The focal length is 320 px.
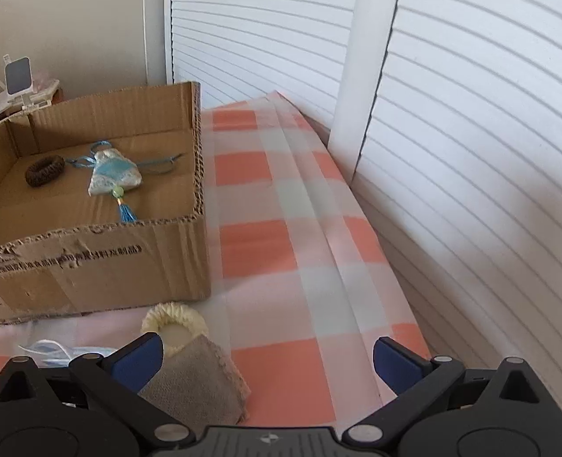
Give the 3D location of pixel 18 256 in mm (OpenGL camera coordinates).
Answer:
(-151, -12, -145)

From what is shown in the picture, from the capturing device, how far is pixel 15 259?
14.5cm

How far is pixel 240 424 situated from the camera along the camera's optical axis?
6.26 inches

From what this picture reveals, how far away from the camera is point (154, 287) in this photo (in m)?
0.193

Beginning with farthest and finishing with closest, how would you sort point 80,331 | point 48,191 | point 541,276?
point 48,191 → point 541,276 → point 80,331

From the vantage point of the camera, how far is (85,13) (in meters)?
0.650

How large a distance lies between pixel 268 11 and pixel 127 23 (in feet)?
1.902

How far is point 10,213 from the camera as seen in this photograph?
247mm

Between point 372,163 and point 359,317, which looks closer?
point 359,317

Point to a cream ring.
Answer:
[174, 325]

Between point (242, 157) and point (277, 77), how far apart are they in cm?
23.0

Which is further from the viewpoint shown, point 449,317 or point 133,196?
point 449,317

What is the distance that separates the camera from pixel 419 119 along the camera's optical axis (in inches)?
11.11

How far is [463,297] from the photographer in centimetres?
30.0

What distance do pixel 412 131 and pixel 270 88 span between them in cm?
30.7

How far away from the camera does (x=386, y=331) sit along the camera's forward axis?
0.688 ft

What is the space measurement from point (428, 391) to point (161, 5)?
1054 mm

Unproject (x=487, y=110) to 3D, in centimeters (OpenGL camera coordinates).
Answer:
(17.0, 10.1, -22.0)
